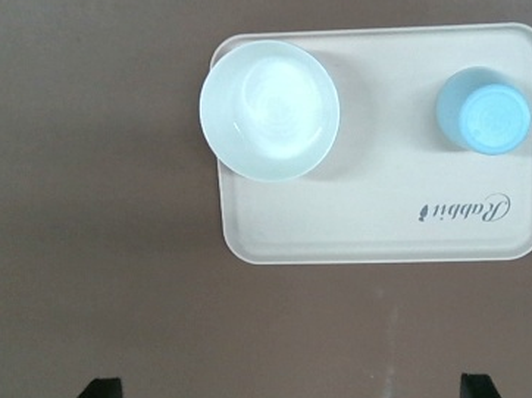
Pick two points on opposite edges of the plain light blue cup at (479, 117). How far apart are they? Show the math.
Real span ≈ 5.8 cm
Edge pixels: (460, 146), (504, 83)
Span in pixels = sqrt((504 - 460)^2 + (146 - 83)^2) = 77 px
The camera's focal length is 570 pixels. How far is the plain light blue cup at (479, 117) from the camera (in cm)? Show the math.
Distance from the camera = focal length * real span / span in pixels = 570 * 5.8 / 77 = 42.9 cm
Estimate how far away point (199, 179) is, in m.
0.556
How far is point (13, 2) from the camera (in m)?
0.531
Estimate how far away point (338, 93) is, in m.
0.529
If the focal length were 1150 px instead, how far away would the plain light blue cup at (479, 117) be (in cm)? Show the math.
Distance from the camera = focal length * real span / span in pixels = 1150 * 5.8 / 77 = 86.6 cm
